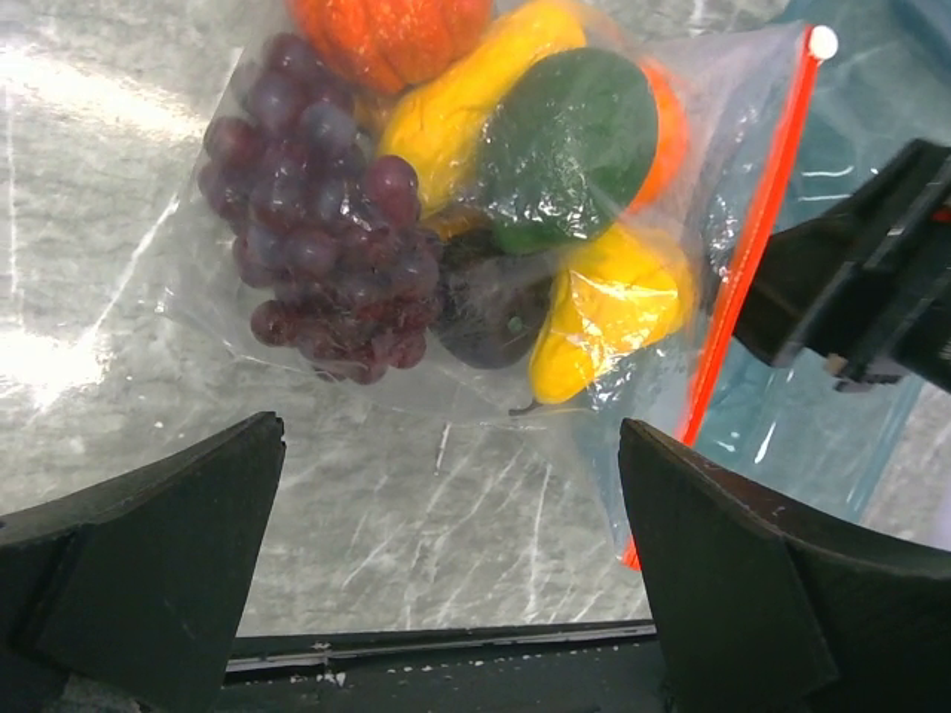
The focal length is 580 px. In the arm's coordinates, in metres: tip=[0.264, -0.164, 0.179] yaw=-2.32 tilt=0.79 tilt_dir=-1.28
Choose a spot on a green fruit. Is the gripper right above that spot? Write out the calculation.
Green fruit: pixel (569, 147)
Going straight down, the gripper lands at: (313, 329)
Error right in the picture: about 0.071 m
Error up in the picture: about 0.079 m
Picture right, in the arm's axes = (cos(yaw), sin(yaw)) = (cos(-2.32), sin(-2.32)) = (-0.681, -0.732)
Picture up, in the arm's axes = (-sin(yaw), cos(yaw)) = (0.732, -0.681)
Move = error right * picture right + error up * picture up = 0.071 * (-0.681, -0.732) + 0.079 * (0.732, -0.681) = (0.009, -0.106) m
New position = tip + move = (0.264, -0.164) + (0.009, -0.106) = (0.273, -0.270) m
Distance to move = sqrt(0.009^2 + (-0.106)^2) = 0.106 m
Lined up (within 0.02 m)? 0.106 >= 0.02, so no
